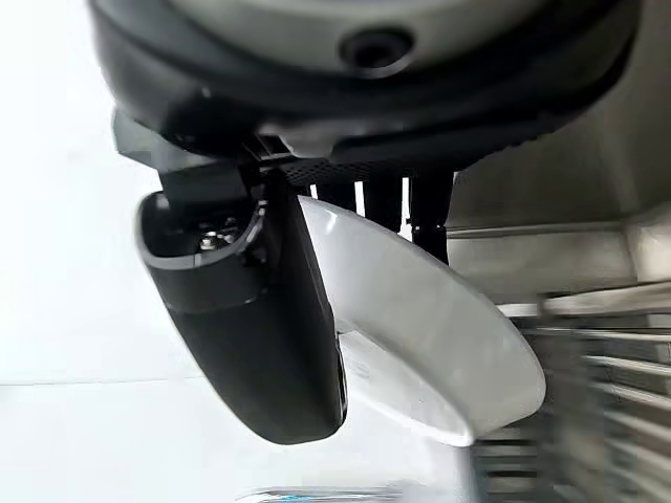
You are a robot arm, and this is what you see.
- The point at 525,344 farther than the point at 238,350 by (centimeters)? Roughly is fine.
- The point at 525,344 is farther by 3 centimetres.
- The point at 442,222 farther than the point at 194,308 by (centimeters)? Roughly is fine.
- The point at 442,222 is farther by 8 centimetres.
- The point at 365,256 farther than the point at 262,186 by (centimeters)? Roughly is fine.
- The point at 365,256 is farther by 4 centimetres.
